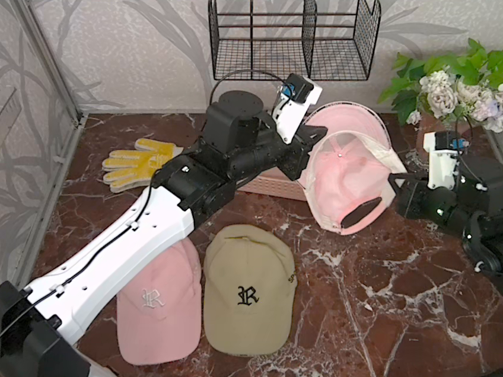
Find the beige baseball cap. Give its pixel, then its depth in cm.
(249, 275), 83.0 cm
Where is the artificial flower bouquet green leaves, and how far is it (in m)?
(473, 85), 0.870 m
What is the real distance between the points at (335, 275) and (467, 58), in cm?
52.4
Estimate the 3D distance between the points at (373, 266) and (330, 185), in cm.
22.6
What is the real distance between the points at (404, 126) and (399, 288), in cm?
34.0
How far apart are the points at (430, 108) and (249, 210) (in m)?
0.459
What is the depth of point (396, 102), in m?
0.932
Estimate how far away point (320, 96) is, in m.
0.612
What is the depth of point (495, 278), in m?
0.548
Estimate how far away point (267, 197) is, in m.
1.048
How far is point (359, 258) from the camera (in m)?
0.955
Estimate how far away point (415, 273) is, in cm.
93.4
